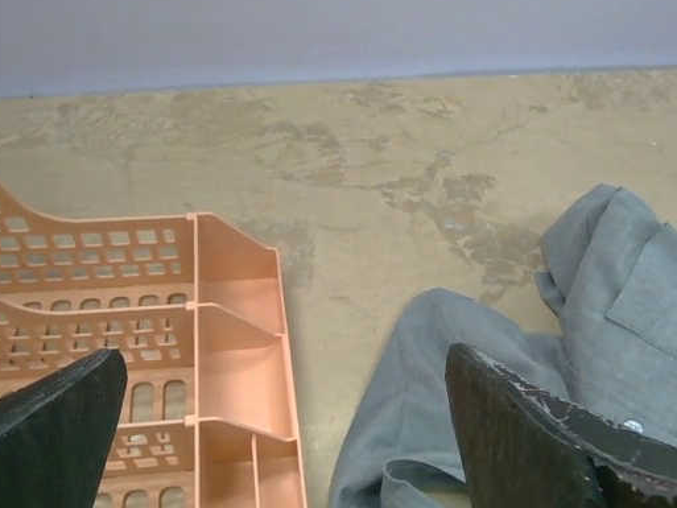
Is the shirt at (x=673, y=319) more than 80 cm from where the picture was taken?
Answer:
No.
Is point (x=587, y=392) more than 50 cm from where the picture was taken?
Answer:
No.
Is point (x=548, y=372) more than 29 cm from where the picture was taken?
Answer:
Yes.
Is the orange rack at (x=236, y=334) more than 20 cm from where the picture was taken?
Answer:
Yes.
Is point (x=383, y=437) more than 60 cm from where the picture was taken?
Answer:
No.
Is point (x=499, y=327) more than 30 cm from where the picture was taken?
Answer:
Yes.
